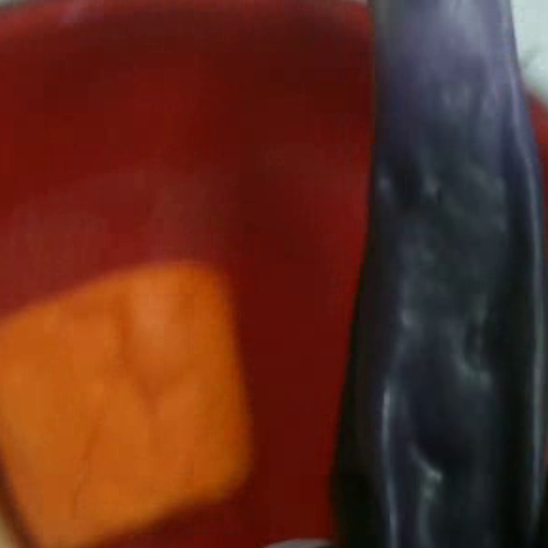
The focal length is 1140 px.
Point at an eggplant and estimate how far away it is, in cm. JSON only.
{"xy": [439, 466], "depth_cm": 15.9}
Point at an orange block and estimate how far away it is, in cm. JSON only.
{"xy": [110, 390], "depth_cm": 22.7}
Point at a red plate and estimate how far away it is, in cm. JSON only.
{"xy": [85, 130], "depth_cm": 28.0}
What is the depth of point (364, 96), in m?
0.26
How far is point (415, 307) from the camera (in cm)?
16.1
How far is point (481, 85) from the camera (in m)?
0.16
